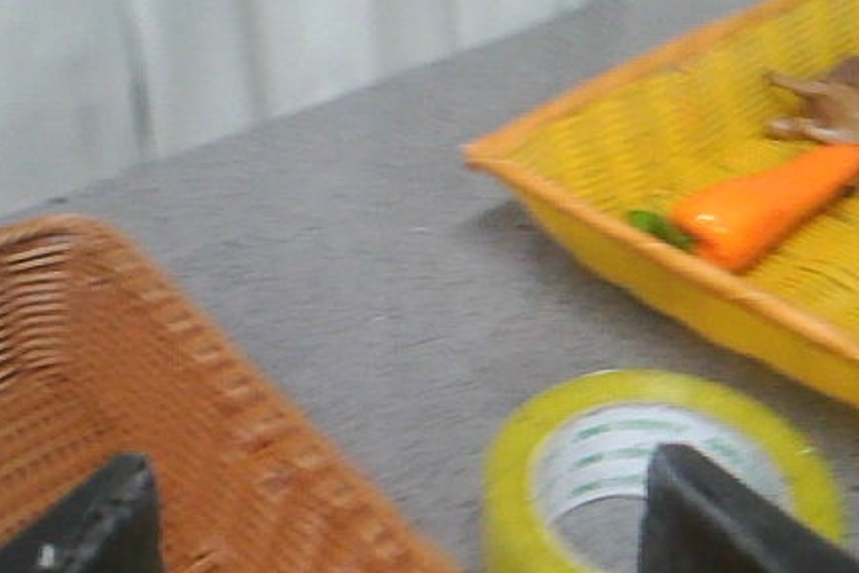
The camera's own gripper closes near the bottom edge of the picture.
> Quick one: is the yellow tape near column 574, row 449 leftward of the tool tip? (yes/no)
No
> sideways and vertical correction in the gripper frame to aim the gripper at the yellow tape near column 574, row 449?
Right by 6.7 cm, then down by 10.6 cm
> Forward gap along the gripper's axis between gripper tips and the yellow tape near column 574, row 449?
Roughly 21.0 cm
